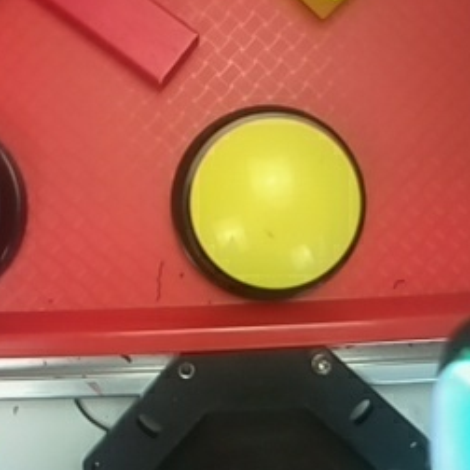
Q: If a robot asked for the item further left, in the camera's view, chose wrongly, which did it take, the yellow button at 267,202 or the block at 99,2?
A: the yellow button
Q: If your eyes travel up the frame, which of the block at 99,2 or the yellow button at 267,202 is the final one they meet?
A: the block
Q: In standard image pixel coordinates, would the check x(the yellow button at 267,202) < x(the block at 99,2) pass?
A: no
